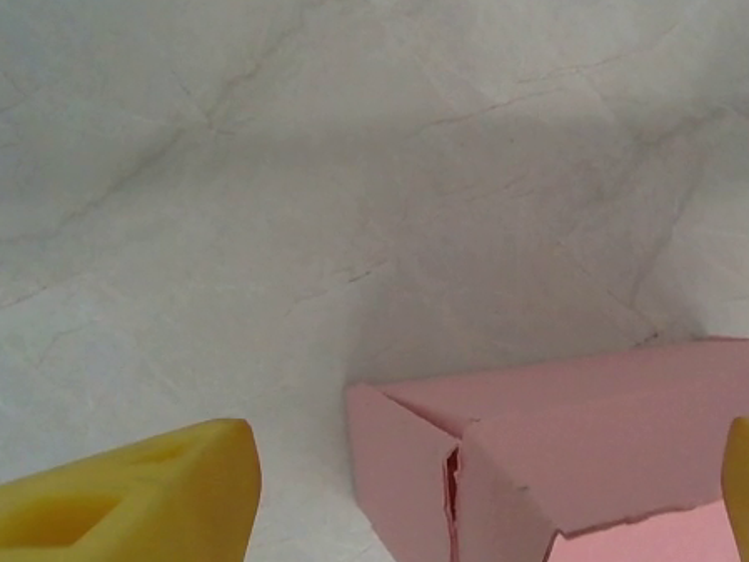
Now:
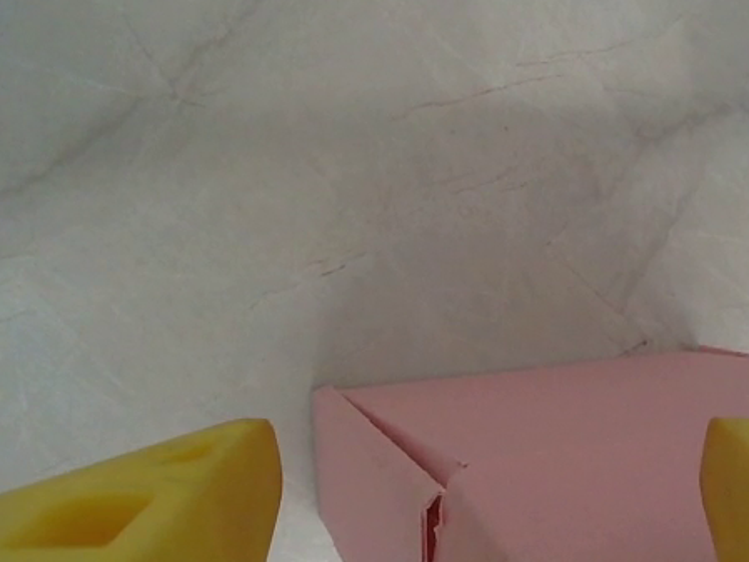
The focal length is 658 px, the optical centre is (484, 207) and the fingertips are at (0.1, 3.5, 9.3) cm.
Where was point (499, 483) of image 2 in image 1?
[508, 435]
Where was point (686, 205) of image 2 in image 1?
[687, 204]
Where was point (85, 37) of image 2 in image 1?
[132, 79]
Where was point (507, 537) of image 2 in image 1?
[514, 467]
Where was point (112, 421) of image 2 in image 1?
[167, 418]
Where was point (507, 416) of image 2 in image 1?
[522, 394]
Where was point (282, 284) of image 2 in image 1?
[314, 291]
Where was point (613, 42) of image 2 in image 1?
[607, 56]
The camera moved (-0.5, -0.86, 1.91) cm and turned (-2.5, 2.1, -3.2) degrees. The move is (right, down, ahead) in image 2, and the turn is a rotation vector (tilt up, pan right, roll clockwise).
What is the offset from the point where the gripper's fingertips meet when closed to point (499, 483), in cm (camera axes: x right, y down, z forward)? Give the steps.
Same point in image 1: (508, 435)
Lens distortion: small
With the camera's turn undone = (508, 435) rotated by (2.5, -2.1, 3.2) degrees = (472, 404)
Disparity in y = 404 - 483 = -79 px
Pixels from centre = 404 - 207 = 197 px
Depth = (focal length · move down - pixels from centre · move ahead) / disparity = (658 · (-0.86) - 197 · 1.91) / (-79) = (-565.88 - 376.27) / (-79) = -942.15 / (-79) = 11.9 cm
Right of the camera = (x - centre x) · depth / focal length = (499 - 484) · 11.9 / 658 = 0.3 cm
Down from the camera = (y - centre y) · depth / focal length = (483 - 207) · 11.9 / 658 = 5.0 cm
Offset = (right, down, depth) - fingertips = (0.3, 5.0, 11.9) - (0.1, 3.5, 9.3) = (0.2, 1.5, 2.6) cm
Between the fingers? no
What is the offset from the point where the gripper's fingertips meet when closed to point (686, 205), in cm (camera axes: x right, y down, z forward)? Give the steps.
Same point in image 1: (687, 204)
Lens distortion: small
With the camera's turn undone = (687, 204) rotated by (2.5, -2.1, 3.2) degrees = (662, 186)
Disparity in x = 662 - 686 = -24 px
Pixels from centre = 662 - 484 = 178 px
Depth = (focal length · move right - pixels from centre · move ahead) / disparity = (658 · (-0.5) - 178 · 1.91) / (-24) = (-329 - 339.98) / (-24) = -668.98 / (-24) = 27.9 cm
Right of the camera = (x - centre x) · depth / focal length = (686 - 484) · 27.9 / 658 = 8.6 cm
Down from the camera = (y - centre y) · depth / focal length = (205 - 207) · 27.9 / 658 = -0.1 cm
Offset = (right, down, depth) - fingertips = (8.6, -0.1, 27.9) - (0.1, 3.5, 9.3) = (8.5, -3.6, 18.6) cm
Between the fingers? no
